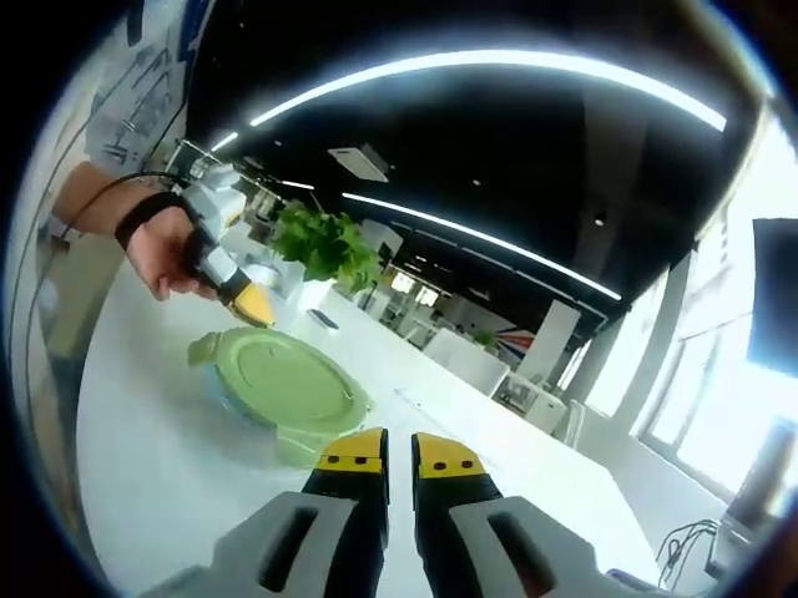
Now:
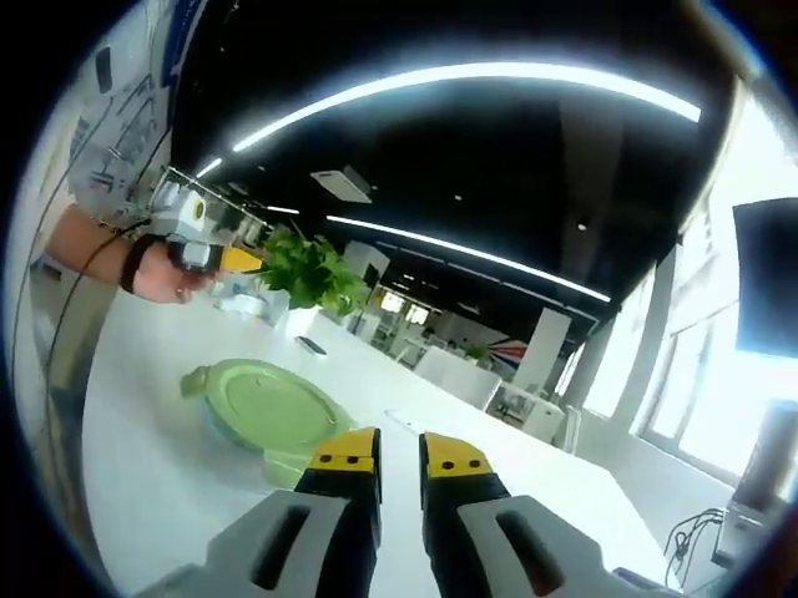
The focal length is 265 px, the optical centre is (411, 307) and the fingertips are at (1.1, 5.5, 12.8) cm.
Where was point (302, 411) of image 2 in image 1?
[317, 384]
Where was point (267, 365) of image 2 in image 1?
[280, 335]
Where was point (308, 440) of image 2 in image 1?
[323, 415]
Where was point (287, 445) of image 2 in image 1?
[301, 420]
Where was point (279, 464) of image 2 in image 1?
[292, 441]
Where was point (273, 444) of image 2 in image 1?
[287, 419]
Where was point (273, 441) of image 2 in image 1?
[287, 416]
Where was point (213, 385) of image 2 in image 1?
[224, 353]
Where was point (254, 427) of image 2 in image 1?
[267, 400]
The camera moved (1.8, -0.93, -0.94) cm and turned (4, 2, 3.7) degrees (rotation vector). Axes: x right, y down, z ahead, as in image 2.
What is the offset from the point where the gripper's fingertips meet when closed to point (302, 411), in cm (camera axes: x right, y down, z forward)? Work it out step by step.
In image 1: (317, 384)
Lens distortion: too large to triangulate
Depth by eye ≈ 25.7 cm
Right of the camera ≈ -11.9 cm
Down from the camera ≈ 11.4 cm
Offset = (right, down, depth) − fingertips = (-11.9, 11.4, 25.7) − (1.1, 5.5, 12.8) = (-13.0, 5.9, 12.9) cm
Between the fingers? no
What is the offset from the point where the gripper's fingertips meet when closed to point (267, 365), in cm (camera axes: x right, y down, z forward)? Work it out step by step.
In image 1: (280, 335)
Lens distortion: too large to triangulate
Depth by eye ≈ 29.5 cm
Right of the camera ≈ -18.2 cm
Down from the camera ≈ 7.3 cm
Offset = (right, down, depth) − fingertips = (-18.2, 7.3, 29.5) − (1.1, 5.5, 12.8) = (-19.3, 1.8, 16.7) cm
Between the fingers? no
